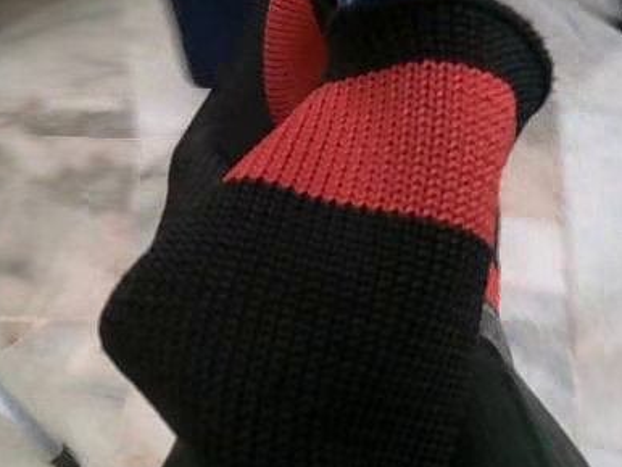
Estimate the camera's range to the spot at (x=34, y=411). (in inches) -> About 32.4 inches
how much further is the spot at (x=537, y=169) than the spot at (x=323, y=185) from the cam
(in inches) -> About 35.2 inches
distance from camera to the spot at (x=49, y=145) (inches)? -> About 42.3 inches
Taking the spot at (x=490, y=108) as the reference, how far behind it is the spot at (x=34, y=155) in depth (inches)? -> About 39.5 inches
